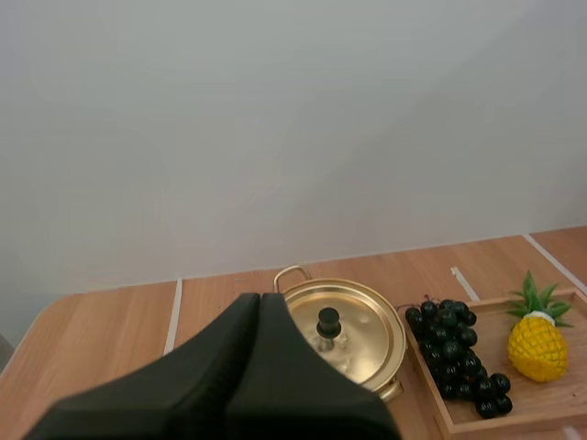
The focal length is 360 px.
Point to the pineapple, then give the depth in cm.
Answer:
(537, 339), 38.9 cm

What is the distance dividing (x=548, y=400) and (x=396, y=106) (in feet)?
1.27

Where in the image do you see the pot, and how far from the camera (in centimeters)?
[344,330], 40.8 centimeters

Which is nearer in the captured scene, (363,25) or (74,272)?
(363,25)

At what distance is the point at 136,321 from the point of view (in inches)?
21.03

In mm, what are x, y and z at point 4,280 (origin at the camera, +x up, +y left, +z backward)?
(-98, 463, -553)

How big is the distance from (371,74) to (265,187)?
209 millimetres

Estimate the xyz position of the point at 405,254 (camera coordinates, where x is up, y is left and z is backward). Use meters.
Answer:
(-0.064, -0.184, -0.617)

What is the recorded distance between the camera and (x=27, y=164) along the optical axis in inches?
17.77

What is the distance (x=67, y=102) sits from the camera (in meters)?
0.41

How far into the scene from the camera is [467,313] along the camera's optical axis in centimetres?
43.9

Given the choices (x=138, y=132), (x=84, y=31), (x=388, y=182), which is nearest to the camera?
(x=84, y=31)

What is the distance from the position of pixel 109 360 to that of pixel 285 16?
19.32 inches

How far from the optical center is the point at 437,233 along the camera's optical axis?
61.4cm

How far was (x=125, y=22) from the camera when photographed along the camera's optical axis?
37.5 centimetres

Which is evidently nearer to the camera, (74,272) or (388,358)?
(388,358)

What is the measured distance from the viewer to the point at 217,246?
57.0cm

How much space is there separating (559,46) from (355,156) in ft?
0.95

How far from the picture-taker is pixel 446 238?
62.4 cm
